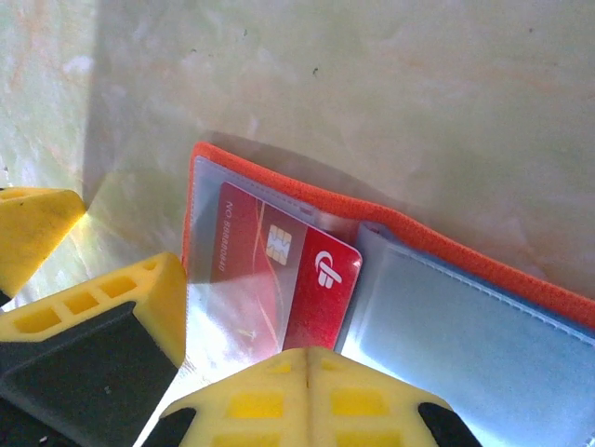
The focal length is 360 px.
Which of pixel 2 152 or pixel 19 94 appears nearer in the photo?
pixel 19 94

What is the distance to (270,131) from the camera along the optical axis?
0.115m

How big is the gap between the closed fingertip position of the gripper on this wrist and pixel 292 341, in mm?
30

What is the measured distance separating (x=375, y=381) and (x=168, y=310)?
0.080 meters

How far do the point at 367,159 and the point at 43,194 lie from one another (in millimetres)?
174

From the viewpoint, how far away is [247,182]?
11.9 cm

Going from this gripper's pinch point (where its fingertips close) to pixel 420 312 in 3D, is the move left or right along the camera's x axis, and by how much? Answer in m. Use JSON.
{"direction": "right", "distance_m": 0.029}

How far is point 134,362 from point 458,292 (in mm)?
97

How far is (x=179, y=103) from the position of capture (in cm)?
13.6

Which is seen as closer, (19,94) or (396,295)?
(396,295)

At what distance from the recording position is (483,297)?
82 millimetres

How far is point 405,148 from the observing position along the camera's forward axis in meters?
0.092

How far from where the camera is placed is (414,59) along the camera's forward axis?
0.281 feet

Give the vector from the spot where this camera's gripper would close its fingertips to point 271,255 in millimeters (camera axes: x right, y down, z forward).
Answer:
(-11, -26, 25)

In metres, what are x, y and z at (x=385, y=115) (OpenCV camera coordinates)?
(0.022, -0.028, 0.093)

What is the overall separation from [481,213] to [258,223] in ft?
0.212

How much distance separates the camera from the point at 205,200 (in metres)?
0.132

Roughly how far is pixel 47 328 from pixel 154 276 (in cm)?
3.4

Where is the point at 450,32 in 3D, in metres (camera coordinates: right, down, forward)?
(0.034, -0.043, 0.080)

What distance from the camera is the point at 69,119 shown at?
0.189 meters

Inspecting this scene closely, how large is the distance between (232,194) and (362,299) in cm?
5.5

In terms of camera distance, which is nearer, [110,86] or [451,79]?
[451,79]

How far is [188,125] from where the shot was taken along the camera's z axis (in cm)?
13.7

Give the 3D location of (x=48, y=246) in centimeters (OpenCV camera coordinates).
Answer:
(-13.6, 1.2, 19.4)

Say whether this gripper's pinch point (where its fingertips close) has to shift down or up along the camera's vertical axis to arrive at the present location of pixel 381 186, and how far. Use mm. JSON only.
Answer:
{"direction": "up", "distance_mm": 47}

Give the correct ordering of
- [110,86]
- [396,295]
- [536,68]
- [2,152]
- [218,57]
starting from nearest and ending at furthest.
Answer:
[536,68]
[396,295]
[218,57]
[110,86]
[2,152]

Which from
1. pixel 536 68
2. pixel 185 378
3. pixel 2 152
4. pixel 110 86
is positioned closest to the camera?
pixel 536 68
